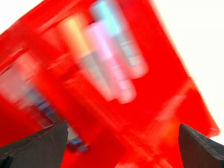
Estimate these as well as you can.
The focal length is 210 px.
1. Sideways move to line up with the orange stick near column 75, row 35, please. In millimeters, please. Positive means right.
-60
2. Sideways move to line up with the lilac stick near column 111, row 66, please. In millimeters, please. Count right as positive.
-20
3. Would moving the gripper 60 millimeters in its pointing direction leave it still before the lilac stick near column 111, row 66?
yes
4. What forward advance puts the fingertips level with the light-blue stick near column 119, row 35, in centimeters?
16.9
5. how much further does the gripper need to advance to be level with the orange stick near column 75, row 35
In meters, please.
0.134
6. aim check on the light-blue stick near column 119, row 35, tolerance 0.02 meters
no
